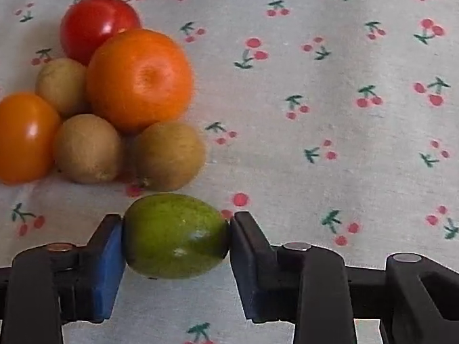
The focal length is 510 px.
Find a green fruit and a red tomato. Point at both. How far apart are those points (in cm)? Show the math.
Green fruit: pixel (172, 235), depth ≈ 13.0 cm
Red tomato: pixel (90, 22), depth ≈ 21.6 cm
Offset across the image ≈ 7.9 cm
Depth offset = 21.6 − 13.0 = 8.6 cm
Straight-line distance = √(offset across the image² + depth offset²) = √(7.9² + 8.6²) = 11.7 cm
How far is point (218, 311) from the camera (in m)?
0.161
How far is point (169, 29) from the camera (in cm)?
24.5
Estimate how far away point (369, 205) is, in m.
0.174
